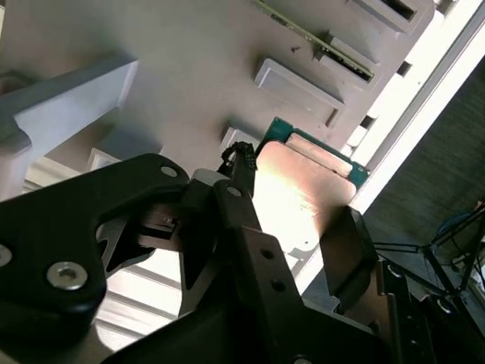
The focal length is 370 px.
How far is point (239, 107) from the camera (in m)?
0.24
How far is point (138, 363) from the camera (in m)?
0.06
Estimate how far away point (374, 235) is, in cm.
129.5
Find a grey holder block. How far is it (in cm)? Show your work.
Location: (276, 78)
Edge pixels: (260, 70), (339, 115)
Apparent size = sqrt((339 - 260)**2 + (115 - 70)**2) = 91 px
True size ~ 5.7 cm
Depth = focal length * true size / apparent size = 370 * 5.7 / 91 = 23.2 cm
